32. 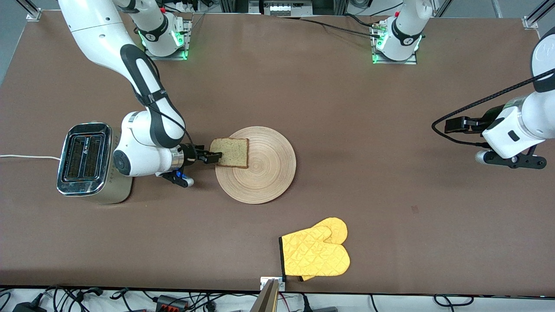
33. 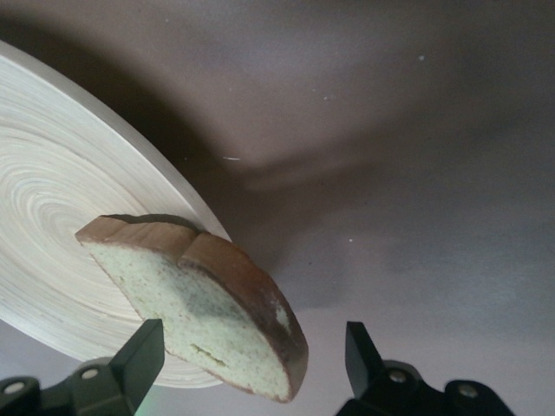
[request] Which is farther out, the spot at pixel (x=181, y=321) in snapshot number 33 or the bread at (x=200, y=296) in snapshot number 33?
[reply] spot at pixel (x=181, y=321) in snapshot number 33
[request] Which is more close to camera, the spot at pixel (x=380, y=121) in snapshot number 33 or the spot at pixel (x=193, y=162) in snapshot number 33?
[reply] spot at pixel (x=380, y=121) in snapshot number 33
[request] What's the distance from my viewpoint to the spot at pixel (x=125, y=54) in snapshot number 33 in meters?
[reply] 0.157
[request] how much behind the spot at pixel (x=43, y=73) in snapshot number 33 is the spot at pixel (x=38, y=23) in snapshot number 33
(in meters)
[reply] 0.035
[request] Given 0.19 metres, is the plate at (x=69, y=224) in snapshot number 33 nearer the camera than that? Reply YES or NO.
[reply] NO
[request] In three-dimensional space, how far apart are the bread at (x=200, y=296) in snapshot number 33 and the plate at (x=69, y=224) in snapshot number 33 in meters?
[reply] 0.151
